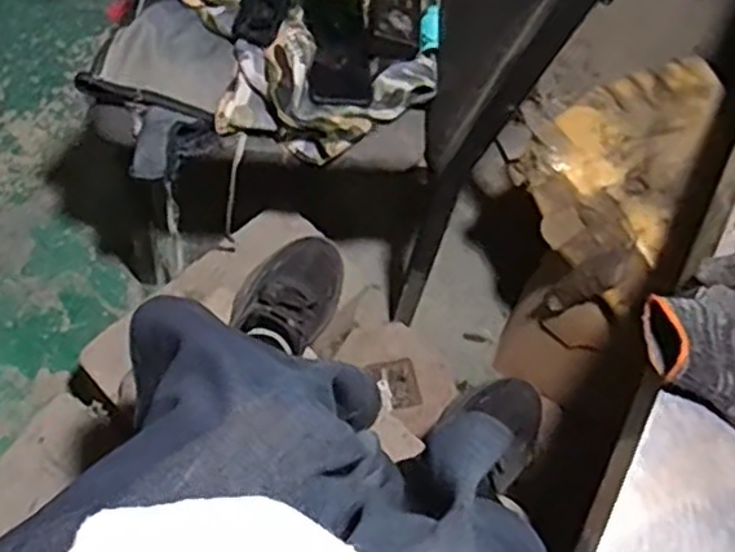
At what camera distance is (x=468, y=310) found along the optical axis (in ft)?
4.658

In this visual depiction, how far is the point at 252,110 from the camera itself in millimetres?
916

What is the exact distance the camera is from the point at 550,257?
1.324 meters

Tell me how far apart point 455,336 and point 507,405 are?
1.227 ft

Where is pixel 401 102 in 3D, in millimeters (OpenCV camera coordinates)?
(38, -205, 952)

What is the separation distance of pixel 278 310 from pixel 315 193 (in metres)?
0.491

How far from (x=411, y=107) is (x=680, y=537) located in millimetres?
579

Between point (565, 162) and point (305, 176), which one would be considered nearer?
point (565, 162)

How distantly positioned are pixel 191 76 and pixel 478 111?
33.1cm

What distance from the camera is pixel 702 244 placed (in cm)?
69.1

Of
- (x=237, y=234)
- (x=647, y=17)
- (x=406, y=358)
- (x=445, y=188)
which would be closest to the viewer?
(x=445, y=188)

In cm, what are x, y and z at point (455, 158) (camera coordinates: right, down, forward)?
(10.2, -13.9, 95.6)

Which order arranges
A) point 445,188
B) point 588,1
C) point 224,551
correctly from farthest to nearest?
point 445,188 → point 588,1 → point 224,551

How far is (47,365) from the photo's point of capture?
1224 millimetres

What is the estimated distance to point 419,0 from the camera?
40.80 inches

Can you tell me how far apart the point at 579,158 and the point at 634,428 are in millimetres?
504

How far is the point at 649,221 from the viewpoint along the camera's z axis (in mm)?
978

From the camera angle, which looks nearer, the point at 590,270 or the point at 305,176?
the point at 590,270

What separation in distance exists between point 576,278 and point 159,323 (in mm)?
623

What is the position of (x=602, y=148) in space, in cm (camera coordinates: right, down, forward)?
(29.1, -15.9, 102.4)

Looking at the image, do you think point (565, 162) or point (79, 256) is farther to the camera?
point (79, 256)

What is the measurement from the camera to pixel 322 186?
133.3 cm

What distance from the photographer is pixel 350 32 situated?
5.368ft
